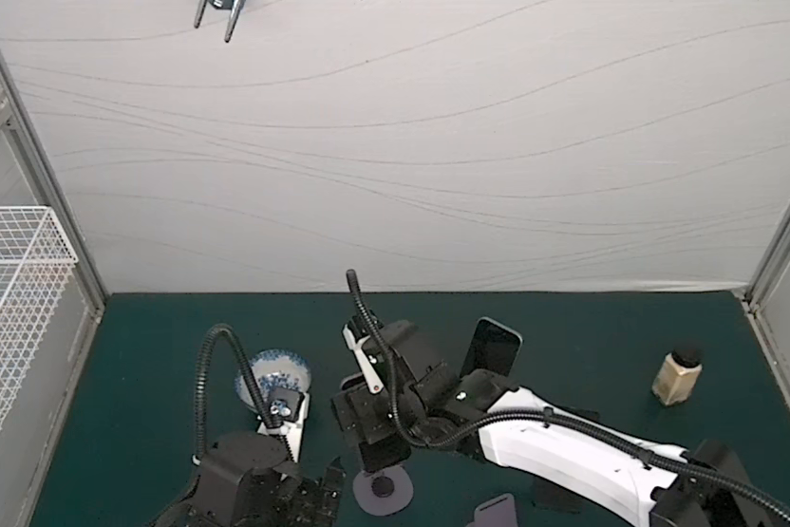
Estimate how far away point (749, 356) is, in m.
1.19
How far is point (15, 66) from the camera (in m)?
0.94
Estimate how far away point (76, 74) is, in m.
0.95
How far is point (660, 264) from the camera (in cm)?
121.7
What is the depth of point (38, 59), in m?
0.93
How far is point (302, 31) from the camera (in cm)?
89.3
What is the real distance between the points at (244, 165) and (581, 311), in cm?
61.7
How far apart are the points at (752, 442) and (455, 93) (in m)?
0.68
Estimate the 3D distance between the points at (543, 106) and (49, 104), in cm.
70.0
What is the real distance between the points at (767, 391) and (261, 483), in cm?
89.8
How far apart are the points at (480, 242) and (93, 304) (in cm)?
69.8
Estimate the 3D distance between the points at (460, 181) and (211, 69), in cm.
39.6
